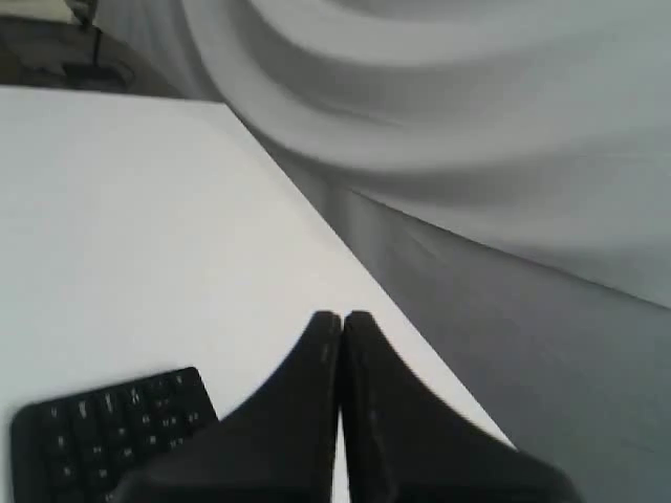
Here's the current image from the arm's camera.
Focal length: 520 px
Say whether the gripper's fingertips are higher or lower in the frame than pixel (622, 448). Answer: Higher.
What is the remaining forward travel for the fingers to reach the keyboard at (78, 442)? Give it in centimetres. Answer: 20.3 cm.
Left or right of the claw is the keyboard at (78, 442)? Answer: Left.
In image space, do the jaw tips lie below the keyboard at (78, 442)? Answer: No.
